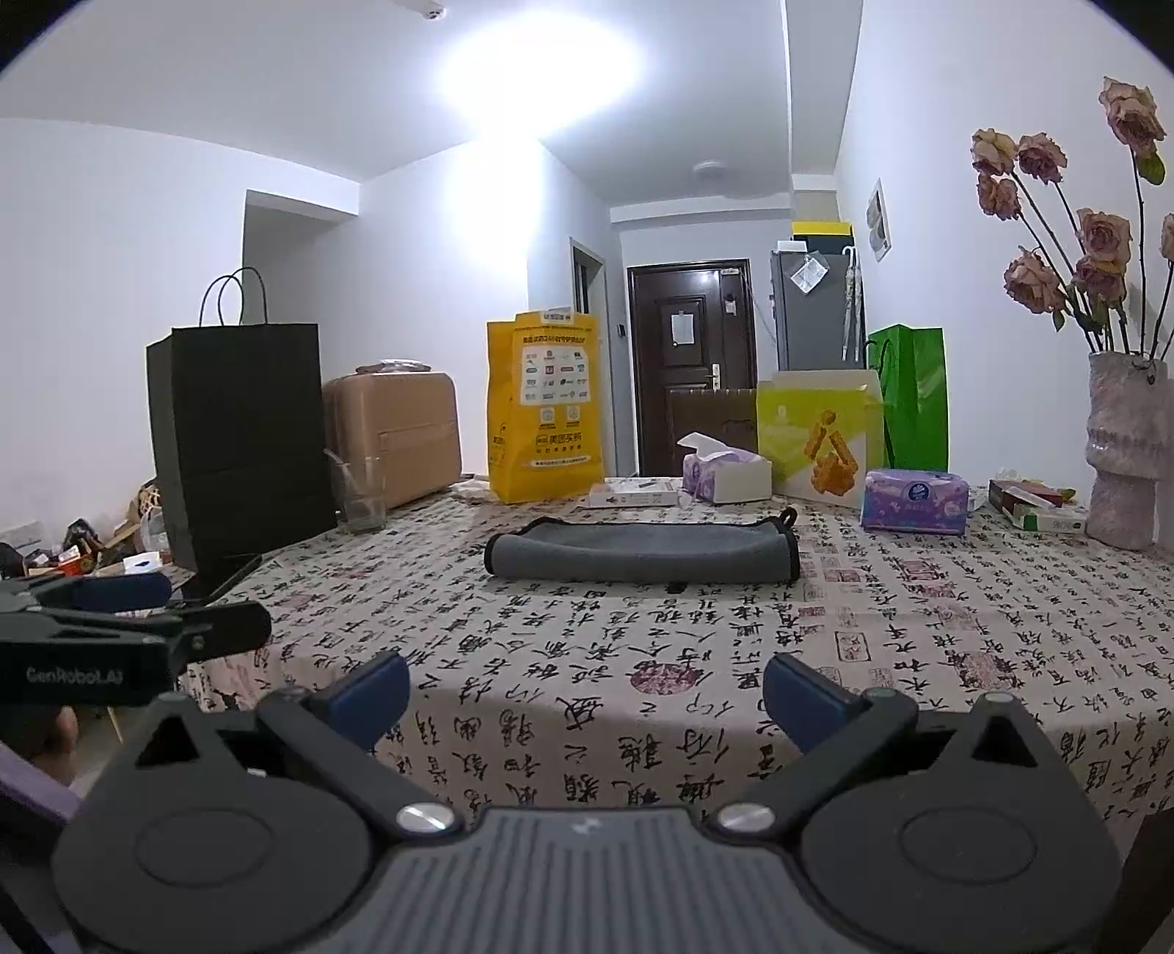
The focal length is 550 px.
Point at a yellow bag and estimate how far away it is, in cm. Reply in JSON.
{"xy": [544, 356], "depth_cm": 81.4}
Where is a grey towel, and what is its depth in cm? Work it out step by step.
Location: (548, 548)
Edges: (485, 557), (796, 545)
Size in the image = √((796 - 485)² + (557 - 545)²) = 311 px
Actual size ≈ 28.7 cm
Depth = focal length × actual size / size in the image = 550 × 28.7 / 311 = 50.8 cm
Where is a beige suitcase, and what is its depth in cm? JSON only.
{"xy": [397, 419], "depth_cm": 87.0}
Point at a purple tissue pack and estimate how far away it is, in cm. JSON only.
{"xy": [915, 501], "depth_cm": 56.1}
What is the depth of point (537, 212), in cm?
313.8
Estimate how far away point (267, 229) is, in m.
3.191
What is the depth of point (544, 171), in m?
3.175
